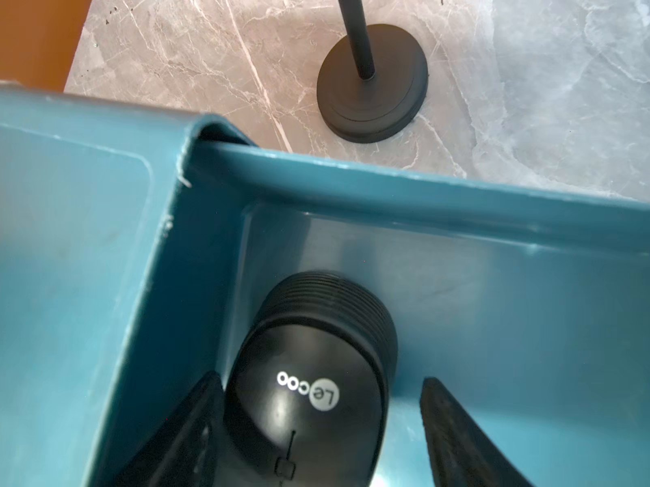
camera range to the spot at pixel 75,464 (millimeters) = 68
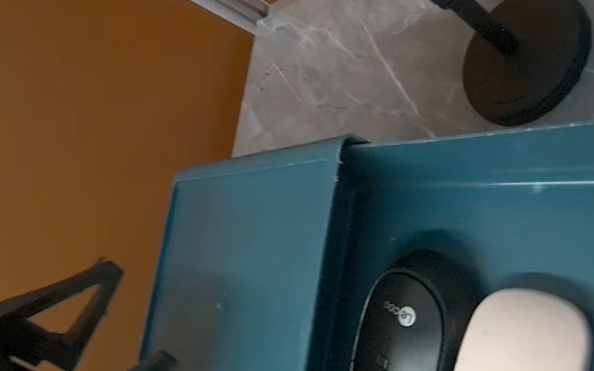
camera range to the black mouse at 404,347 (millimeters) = 254
